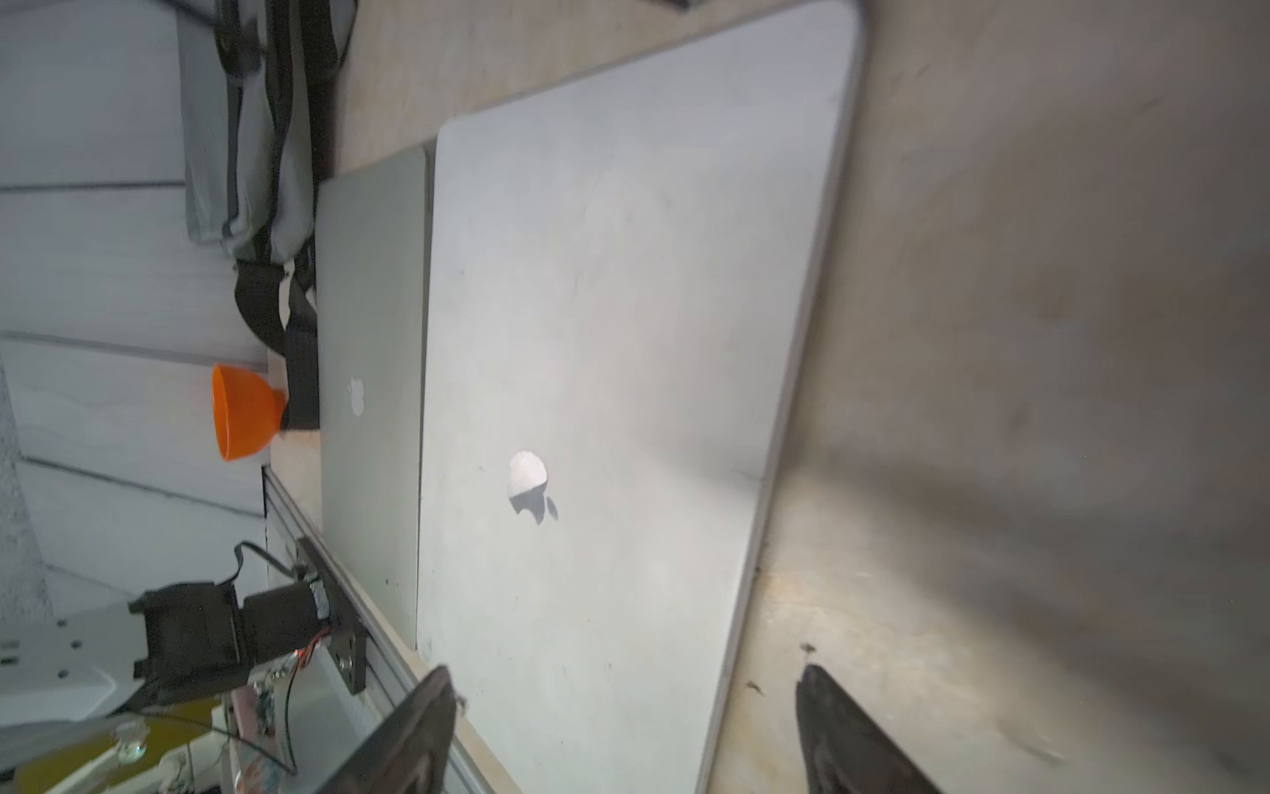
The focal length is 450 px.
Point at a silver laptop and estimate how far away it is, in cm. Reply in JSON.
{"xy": [372, 205], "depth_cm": 28.4}
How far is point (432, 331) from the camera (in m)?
0.254
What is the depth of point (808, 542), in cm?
12.6
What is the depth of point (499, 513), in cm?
22.5
